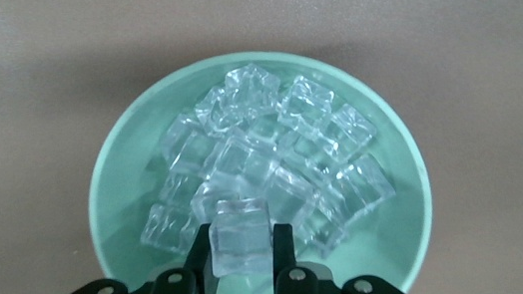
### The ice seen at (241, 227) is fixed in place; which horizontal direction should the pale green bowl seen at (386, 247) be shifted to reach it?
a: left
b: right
a

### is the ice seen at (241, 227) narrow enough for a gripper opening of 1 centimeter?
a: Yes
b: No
b

